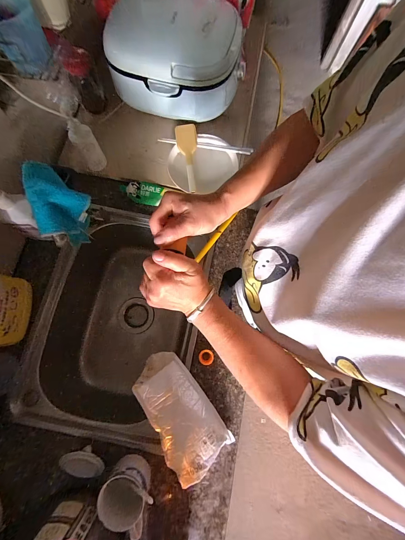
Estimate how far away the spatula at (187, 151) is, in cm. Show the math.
Opposite edges: (184, 124), (193, 193)
Actual size ≈ 17.9 cm
Apparent size = √((193 − 184)² + (193 − 124)²) = 70 px
Focal length ≈ 230 px
Depth = focal length × actual size ÷ apparent size = 230 × 17.9 ÷ 70 = 58.8 cm
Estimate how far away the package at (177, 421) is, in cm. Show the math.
Opposite edges: (144, 366), (211, 466)
Actual size ≈ 25.4 cm
Apparent size = √((211 − 144)² + (466 − 366)²) = 120 px
Depth = focal length × actual size ÷ apparent size = 230 × 25.4 ÷ 120 = 48.7 cm
